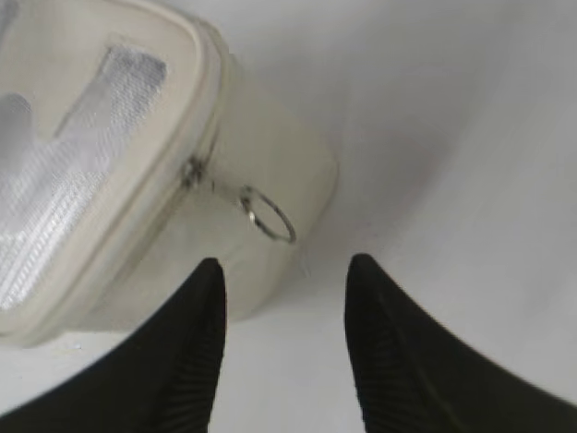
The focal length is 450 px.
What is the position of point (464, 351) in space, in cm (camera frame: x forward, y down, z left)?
(7.7, 2.2, -2.9)

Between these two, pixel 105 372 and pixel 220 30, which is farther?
pixel 220 30

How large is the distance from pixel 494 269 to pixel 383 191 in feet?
0.218

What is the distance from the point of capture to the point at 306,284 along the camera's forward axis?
25.2cm

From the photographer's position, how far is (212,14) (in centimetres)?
32.6

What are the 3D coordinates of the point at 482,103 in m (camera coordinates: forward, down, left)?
(0.232, -0.058, -0.100)

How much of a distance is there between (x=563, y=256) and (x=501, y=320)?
39 millimetres

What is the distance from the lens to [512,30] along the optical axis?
232mm

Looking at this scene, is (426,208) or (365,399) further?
(426,208)

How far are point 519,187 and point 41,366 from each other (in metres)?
0.329

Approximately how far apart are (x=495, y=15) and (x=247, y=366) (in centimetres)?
23.2

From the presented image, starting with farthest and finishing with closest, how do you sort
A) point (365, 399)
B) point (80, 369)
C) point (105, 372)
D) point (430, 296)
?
point (80, 369), point (430, 296), point (365, 399), point (105, 372)

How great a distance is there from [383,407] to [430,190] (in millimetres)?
166

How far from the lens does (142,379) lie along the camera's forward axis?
2.74 inches

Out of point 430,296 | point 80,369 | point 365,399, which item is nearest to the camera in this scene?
point 365,399

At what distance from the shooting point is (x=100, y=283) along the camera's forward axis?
149 millimetres

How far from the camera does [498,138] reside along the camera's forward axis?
225mm

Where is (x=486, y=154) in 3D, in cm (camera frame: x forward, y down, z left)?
(22.7, -3.1, -9.9)

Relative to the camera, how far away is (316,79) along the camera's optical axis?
278mm

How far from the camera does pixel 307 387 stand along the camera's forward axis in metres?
0.238

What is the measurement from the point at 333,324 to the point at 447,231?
7.5 cm

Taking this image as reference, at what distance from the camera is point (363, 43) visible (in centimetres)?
27.0

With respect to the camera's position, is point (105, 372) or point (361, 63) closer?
point (105, 372)
